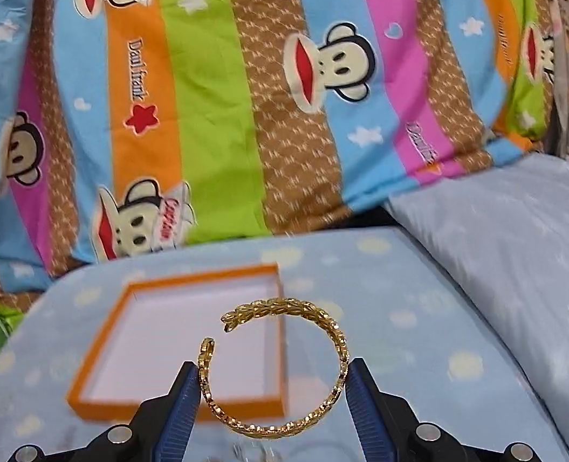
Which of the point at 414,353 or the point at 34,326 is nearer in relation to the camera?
the point at 414,353

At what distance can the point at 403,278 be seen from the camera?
1.312 feet

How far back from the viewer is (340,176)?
0.57 metres

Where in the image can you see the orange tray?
[100, 402]

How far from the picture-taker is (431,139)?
624 mm

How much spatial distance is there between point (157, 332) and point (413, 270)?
1.085 feet

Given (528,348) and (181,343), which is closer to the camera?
(528,348)

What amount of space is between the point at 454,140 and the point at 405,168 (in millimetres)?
146

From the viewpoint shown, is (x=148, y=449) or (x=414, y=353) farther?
(x=414, y=353)

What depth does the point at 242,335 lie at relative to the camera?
33.9 cm

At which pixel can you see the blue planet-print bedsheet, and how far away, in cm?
(461,410), 21.6 cm

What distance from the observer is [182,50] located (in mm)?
595

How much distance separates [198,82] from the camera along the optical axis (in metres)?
0.61

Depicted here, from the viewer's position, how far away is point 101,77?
565 millimetres

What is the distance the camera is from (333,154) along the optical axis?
0.60 meters

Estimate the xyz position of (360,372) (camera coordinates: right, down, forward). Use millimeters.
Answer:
(26, 47, 102)

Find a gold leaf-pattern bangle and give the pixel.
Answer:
[326,329]

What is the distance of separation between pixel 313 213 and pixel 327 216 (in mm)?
26

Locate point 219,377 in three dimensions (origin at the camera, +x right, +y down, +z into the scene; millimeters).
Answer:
(-61, 136, 288)

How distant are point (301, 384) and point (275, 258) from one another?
9.21 inches
